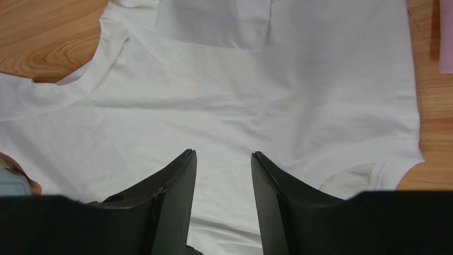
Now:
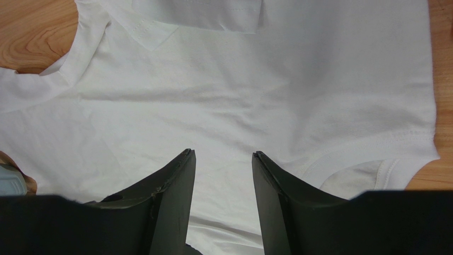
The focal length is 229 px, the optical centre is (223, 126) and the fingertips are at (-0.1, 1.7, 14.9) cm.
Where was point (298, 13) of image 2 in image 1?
[300, 35]
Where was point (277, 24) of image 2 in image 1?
[282, 44]
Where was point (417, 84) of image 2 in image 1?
[403, 96]
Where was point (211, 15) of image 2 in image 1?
[223, 35]
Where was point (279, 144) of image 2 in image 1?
[282, 148]
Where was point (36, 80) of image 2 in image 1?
[53, 89]
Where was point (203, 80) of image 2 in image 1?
[213, 91]
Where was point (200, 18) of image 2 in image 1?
[214, 37]
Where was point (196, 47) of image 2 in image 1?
[208, 62]
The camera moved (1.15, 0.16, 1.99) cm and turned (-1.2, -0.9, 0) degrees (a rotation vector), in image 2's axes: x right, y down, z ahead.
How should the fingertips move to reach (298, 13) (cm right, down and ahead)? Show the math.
Same point in image 1: (300, 35)
Lens distortion: small
Corrected for the turn = (300, 35) rotated by (1.2, 0.9, 0) degrees = (305, 29)
Parallax in y = 29 − 13 = 16 px
Pixels from centre = 29 − 126 = -97 px
Depth = (focal length × move down − pixels from centre × move ahead) / parallax = (229 × 0.16 − (-97) × 1.99) / 16 = (36.64 − (-193.03)) / 16 = 229.67 / 16 = 14.4 cm
Right of the camera = (x − centre x) × depth / focal length = (298 − 223) × 14.4 / 229 = 4.7 cm
Down from the camera = (y − centre y) × depth / focal length = (13 − 126) × 14.4 / 229 = -7.1 cm
From the fingertips = (right, down, depth) − fingertips = (4.7, -7.1, 14.4) − (-0.1, 1.7, 14.9) = (4.8, -8.8, -0.5) cm
Is that point where the fingertips would close? no
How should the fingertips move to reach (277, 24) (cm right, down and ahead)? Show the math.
Same point in image 1: (282, 44)
Lens distortion: small
Corrected for the turn = (282, 44) rotated by (1.2, 0.9, 0) degrees = (286, 38)
Parallax in y = 38 − 24 = 14 px
Pixels from centre = 38 − 126 = -88 px
Depth = (focal length × move down − pixels from centre × move ahead) / parallax = (229 × 0.16 − (-88) × 1.99) / 14 = (36.64 − (-175.12)) / 14 = 211.76 / 14 = 15.1 cm
Right of the camera = (x − centre x) × depth / focal length = (277 − 223) × 15.1 / 229 = 3.6 cm
Down from the camera = (y − centre y) × depth / focal length = (24 − 126) × 15.1 / 229 = -6.7 cm
From the fingertips = (right, down, depth) − fingertips = (3.6, -6.7, 15.1) − (-0.1, 1.7, 14.9) = (3.7, -8.4, 0.2) cm
Is that point where the fingertips would close? no
